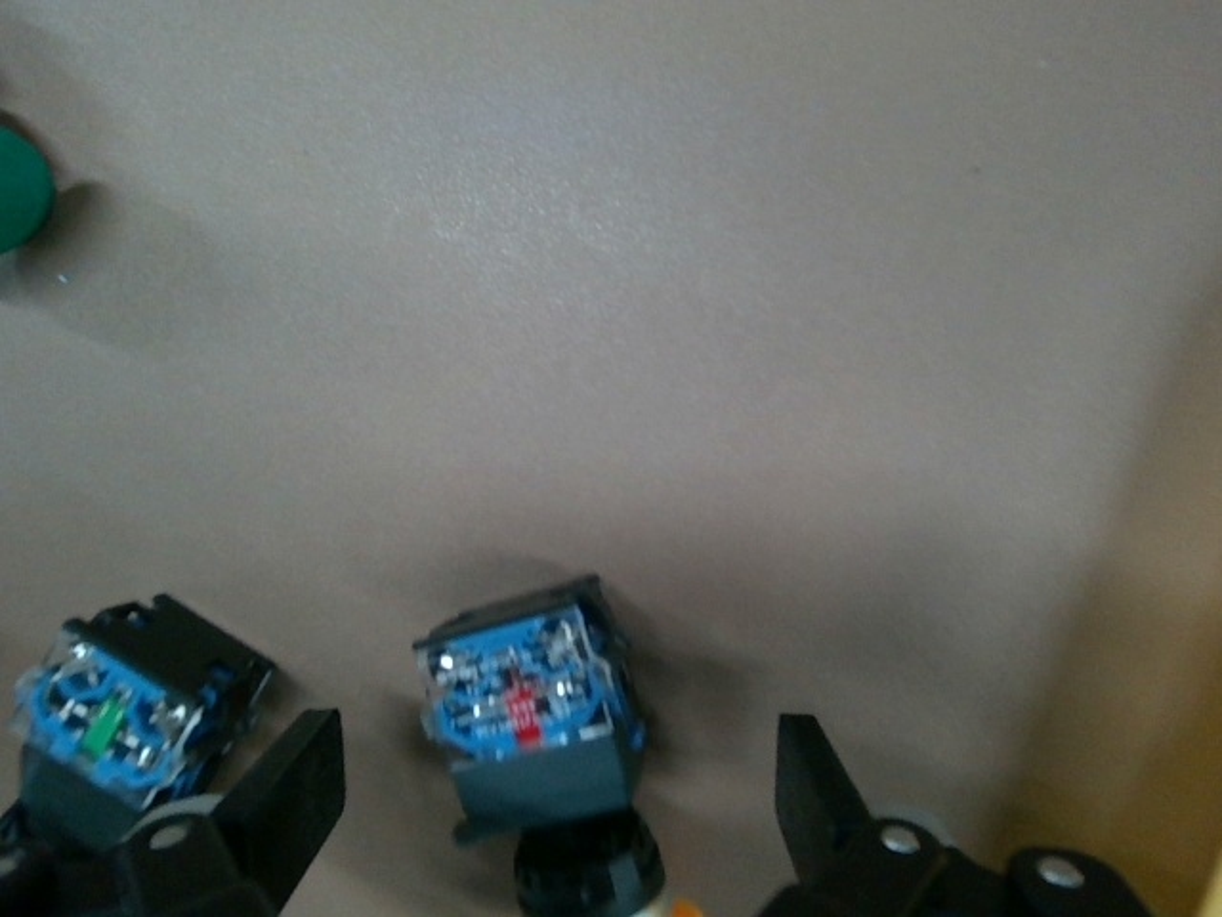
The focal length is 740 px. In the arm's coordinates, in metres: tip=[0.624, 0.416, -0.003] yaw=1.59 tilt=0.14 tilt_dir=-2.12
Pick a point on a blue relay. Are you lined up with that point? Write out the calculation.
Blue relay: at (531, 717)
Going straight down, the gripper lands at: (567, 730)
Error right in the image ≈ -0.002 m
Error up in the image ≈ 0.014 m
Image right, in the arm's axes = (cos(yaw), sin(yaw)) = (cos(1.59), sin(1.59)) = (-0.019, 1.000)
Image up, in the arm's axes = (-sin(yaw), cos(yaw)) = (-1.000, -0.019)
Move = error right × image right + error up × image up = -0.002 × (-0.019, 1.000) + 0.014 × (-1.000, -0.019) = (-0.014, -0.002) m
Goal = tip + move = (0.624, 0.416) + (-0.014, -0.002) = (0.610, 0.414) m
Distance to move = √((-0.014)² + (-0.002)²) = 0.014 m
Lined up (within 0.02 m)? 0.014 < 0.02, so yes
